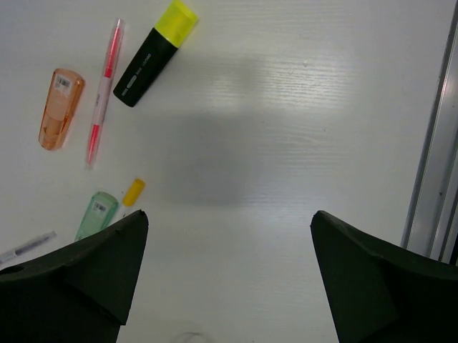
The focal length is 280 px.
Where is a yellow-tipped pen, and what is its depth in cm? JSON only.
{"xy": [132, 191], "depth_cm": 30.3}
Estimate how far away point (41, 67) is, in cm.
27.2
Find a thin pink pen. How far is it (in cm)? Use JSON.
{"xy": [104, 89], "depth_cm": 27.1}
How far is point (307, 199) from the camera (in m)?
0.303
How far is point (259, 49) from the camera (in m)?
0.259
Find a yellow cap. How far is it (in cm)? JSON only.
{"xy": [176, 24], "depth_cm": 24.3}
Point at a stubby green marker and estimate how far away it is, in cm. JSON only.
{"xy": [96, 214], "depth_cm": 30.5}
